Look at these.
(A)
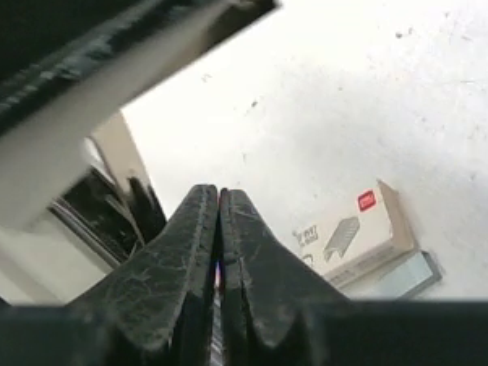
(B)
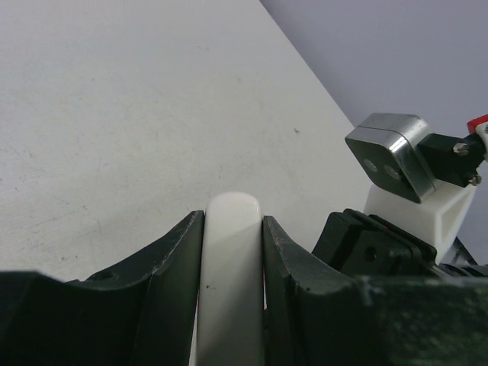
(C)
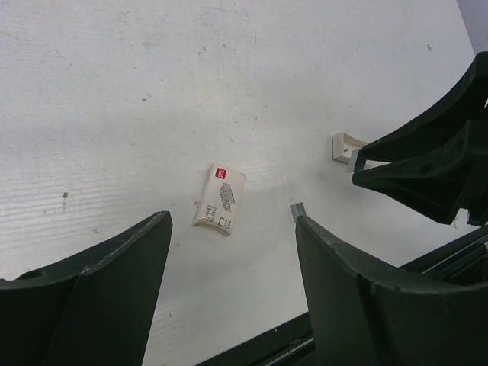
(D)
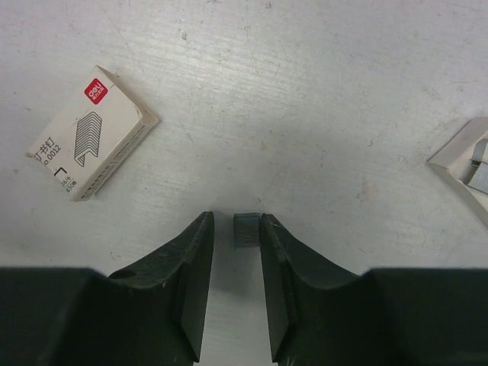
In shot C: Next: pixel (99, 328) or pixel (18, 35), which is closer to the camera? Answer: pixel (99, 328)
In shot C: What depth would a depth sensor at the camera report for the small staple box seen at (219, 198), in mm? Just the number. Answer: 243
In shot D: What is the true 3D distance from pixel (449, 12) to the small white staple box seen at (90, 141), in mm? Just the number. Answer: 165
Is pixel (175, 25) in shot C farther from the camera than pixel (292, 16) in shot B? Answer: No.
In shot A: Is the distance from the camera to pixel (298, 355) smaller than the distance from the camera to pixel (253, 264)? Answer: Yes.
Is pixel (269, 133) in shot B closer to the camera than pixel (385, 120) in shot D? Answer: No.
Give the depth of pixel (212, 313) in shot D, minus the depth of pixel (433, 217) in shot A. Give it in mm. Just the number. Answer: -118
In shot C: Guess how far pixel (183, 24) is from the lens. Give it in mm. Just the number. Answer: 282
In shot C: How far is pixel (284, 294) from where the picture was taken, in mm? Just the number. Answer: 274
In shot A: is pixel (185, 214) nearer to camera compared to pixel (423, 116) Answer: Yes.
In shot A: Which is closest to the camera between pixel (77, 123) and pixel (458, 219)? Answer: pixel (77, 123)
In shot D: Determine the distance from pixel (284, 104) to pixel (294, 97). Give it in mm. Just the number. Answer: 6
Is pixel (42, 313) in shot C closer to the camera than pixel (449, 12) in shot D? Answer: Yes.
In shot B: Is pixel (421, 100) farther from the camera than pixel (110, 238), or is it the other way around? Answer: pixel (421, 100)
